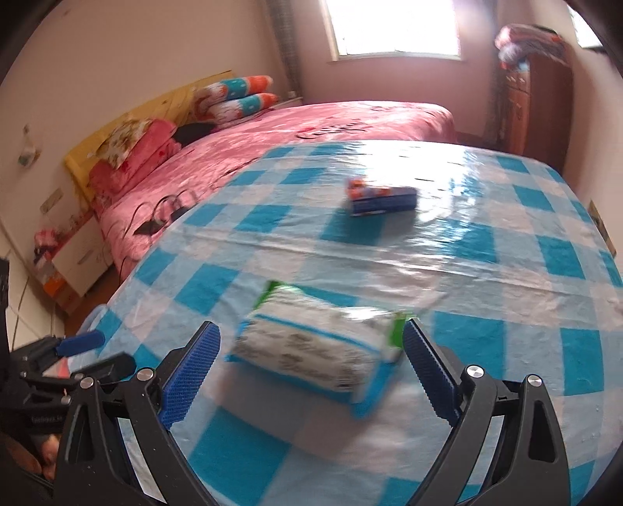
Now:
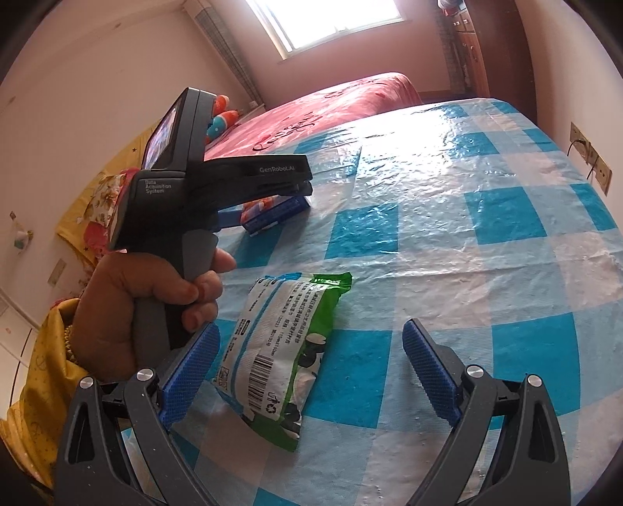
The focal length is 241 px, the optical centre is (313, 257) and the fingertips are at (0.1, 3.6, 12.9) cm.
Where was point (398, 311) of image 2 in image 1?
[507, 307]
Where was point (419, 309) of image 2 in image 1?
[519, 308]
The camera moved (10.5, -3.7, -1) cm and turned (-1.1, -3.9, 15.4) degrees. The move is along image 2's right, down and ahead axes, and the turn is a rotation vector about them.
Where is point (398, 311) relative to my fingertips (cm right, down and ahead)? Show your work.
Match in image 1: (507, 307)
Lens distortion: too large to triangulate
Depth ≈ 13.1 cm
Right of the camera ≈ 4.9 cm
Down from the camera ≈ 3.1 cm
Offset = (right, down, depth) − fingertips = (4.9, 3.1, 13.1) − (0.1, 3.6, 12.9) = (4.8, -0.5, 0.2) cm
Between the fingers? maybe
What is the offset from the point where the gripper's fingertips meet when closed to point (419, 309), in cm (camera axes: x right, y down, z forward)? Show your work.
Match in image 1: (519, 308)
Lens distortion: too large to triangulate
Depth ≈ 12.6 cm
Right of the camera ≈ 6.0 cm
Down from the camera ≈ 3.0 cm
Offset = (right, down, depth) − fingertips = (6.0, 3.0, 12.6) − (0.1, 3.6, 12.9) = (5.9, -0.6, -0.3) cm
Between the fingers? no
